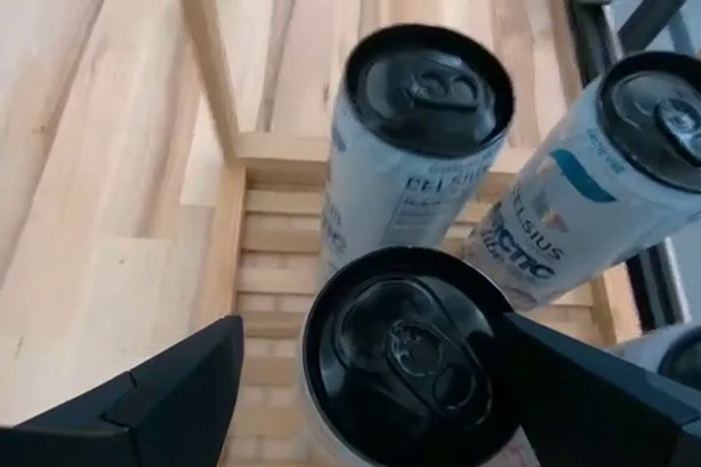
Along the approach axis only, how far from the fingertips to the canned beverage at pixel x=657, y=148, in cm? about 4.6 cm
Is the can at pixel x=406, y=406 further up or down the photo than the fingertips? down
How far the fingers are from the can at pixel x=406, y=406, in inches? about 0.7 in
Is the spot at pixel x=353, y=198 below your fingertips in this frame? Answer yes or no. no
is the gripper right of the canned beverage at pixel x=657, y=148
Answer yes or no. no
